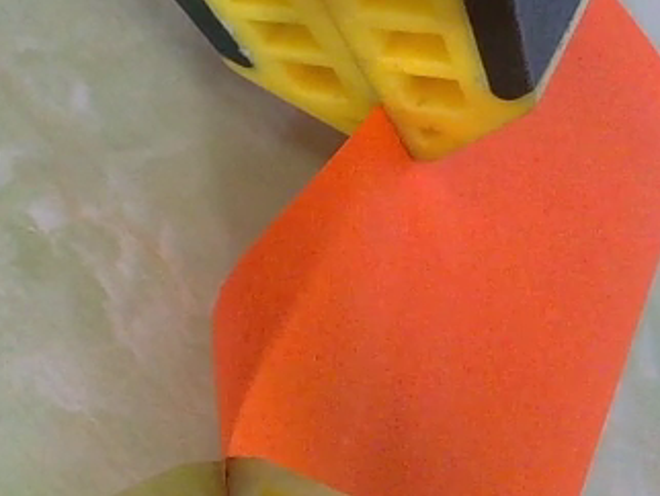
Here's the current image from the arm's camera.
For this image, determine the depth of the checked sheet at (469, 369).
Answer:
No checked sheet visible.
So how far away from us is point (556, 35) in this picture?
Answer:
11.1 centimetres.
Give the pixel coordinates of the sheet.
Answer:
(472, 312)
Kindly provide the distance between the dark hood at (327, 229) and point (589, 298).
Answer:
Can't see any dark hood.
